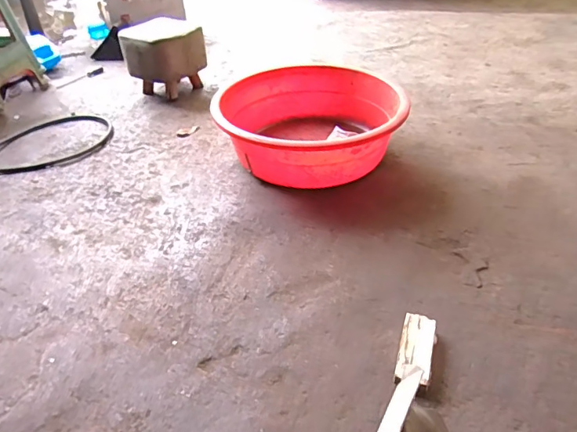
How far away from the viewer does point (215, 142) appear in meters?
1.61

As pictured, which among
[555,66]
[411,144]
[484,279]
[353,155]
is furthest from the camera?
[555,66]

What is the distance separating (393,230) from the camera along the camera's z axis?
118.9 centimetres

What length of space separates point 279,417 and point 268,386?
0.219 ft

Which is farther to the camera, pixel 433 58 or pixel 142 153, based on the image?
pixel 433 58

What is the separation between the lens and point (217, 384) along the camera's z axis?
0.89 m

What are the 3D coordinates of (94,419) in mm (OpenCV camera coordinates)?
(-342, 358, 839)

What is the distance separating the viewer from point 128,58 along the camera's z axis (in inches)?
72.69

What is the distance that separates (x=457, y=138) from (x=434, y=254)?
1.884ft

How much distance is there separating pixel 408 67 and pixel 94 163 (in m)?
1.32

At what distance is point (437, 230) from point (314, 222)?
0.31m

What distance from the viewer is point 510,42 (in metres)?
2.17

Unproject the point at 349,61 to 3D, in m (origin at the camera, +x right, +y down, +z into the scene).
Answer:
(0.273, -0.697, 2.144)

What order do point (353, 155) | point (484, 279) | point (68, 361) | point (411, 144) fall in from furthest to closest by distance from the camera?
point (411, 144)
point (353, 155)
point (484, 279)
point (68, 361)

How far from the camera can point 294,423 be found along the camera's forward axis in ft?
2.68

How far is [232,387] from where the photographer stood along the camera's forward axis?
88.0cm

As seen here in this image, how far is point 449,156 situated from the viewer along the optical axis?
146.8 centimetres

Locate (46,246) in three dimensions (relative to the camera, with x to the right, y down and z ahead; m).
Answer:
(-0.616, 0.079, 1.215)

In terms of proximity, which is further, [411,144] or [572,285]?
[411,144]

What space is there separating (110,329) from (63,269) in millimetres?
250

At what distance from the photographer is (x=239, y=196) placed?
4.458ft

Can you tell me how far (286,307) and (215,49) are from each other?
67.41 inches

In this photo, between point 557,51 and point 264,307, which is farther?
point 557,51
